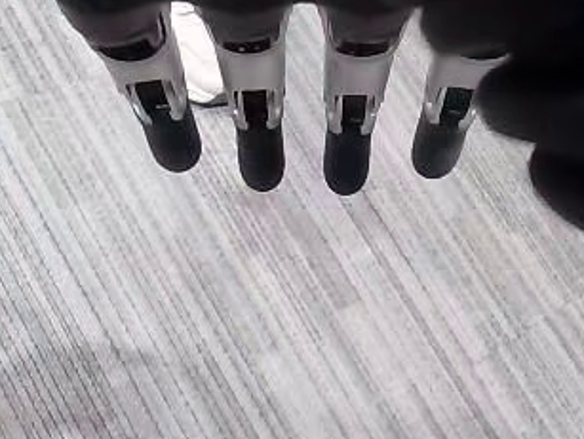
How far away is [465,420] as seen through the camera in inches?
21.22

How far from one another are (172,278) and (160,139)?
15.32 inches

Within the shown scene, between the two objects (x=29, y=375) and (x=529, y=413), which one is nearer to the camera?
(x=29, y=375)

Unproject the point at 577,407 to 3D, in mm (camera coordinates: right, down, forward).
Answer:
(301, 196, 571)

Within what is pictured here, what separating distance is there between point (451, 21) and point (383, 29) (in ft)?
0.199

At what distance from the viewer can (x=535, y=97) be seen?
6.7cm

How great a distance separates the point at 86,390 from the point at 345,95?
16.18 inches

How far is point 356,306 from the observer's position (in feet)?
1.865

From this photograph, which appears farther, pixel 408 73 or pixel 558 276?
pixel 408 73

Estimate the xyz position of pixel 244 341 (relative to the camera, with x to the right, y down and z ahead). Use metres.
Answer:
(-0.043, 0.113, 0.528)

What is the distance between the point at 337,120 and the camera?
0.171 metres

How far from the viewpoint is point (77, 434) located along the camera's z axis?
46.4 cm

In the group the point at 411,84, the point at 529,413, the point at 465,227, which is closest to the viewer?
the point at 529,413

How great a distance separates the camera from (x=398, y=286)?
1.935 feet

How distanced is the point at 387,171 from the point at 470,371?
23.5 centimetres

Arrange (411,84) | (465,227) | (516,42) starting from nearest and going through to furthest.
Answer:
(516,42) → (465,227) → (411,84)

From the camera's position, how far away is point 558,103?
2.54 inches

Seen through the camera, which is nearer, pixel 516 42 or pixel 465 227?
pixel 516 42

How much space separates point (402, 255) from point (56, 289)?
0.336 m

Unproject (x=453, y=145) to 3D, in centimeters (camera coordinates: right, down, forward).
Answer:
(4.8, -2.1, 17.3)

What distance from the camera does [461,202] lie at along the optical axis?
25.79 inches

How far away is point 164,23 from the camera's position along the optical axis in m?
0.123

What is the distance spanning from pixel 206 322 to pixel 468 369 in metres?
0.268
